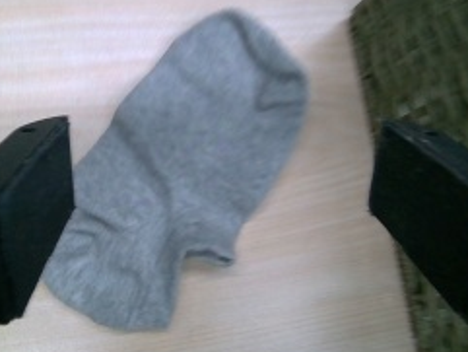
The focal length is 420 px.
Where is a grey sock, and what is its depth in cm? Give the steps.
Position in the image: (177, 170)
Opposite edges: (83, 313), (277, 43)
Size in pixels = √((277 − 83)² + (313 − 43)²) = 332 px
True size ≈ 15.3 cm
Depth = focal length × true size / size in pixels = 420 × 15.3 / 332 = 19.4 cm
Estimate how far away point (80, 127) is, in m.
0.198
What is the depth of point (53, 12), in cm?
20.5
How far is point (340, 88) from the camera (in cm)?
21.7
